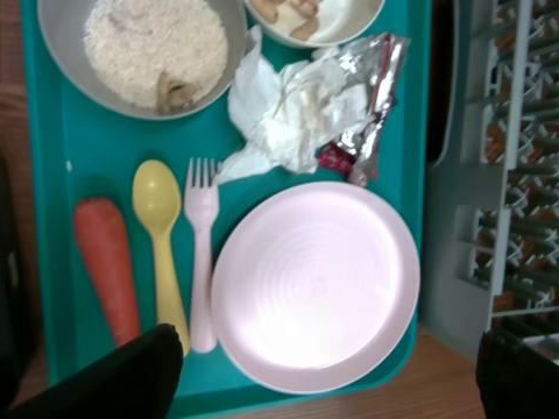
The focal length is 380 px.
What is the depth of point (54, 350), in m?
0.268
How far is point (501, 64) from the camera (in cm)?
27.9
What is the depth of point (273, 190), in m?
0.321
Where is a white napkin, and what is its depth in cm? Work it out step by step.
Pixel: (297, 106)
Endpoints: (228, 103), (364, 124)
Size in the image = √((364 - 228)² + (124 - 103)²) = 138 px
True size ≈ 9.7 cm
Distance = focal length · true size / size in the image = 380 · 9.7 / 138 = 26.7 cm
